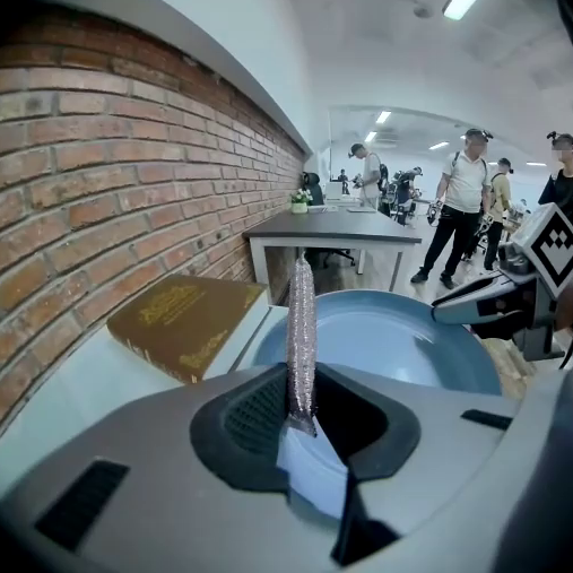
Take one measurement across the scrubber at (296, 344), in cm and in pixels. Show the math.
Physical span: about 1.9 cm
Endpoints: (287, 344), (315, 344)
Apparent span = 315 - 287 = 28 px
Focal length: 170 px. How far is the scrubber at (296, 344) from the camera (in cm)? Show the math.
Distance = focal length * physical span / apparent span = 170 * 1.9 / 28 = 11.5 cm
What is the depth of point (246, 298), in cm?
22.9
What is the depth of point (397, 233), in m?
0.739
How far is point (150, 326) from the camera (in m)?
0.180
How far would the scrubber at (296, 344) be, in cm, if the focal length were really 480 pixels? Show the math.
Distance = focal length * physical span / apparent span = 480 * 1.9 / 28 = 32.6 cm
